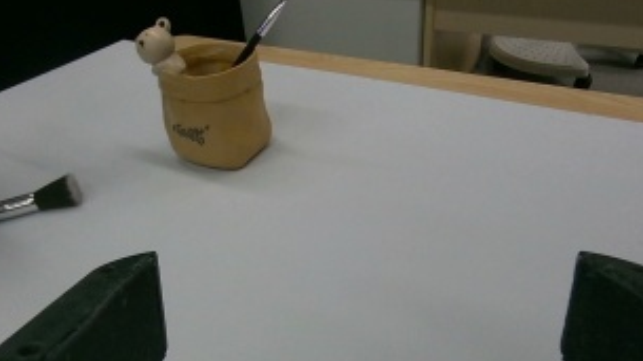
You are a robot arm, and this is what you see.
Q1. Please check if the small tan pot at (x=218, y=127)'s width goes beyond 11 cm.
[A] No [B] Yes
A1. [A]

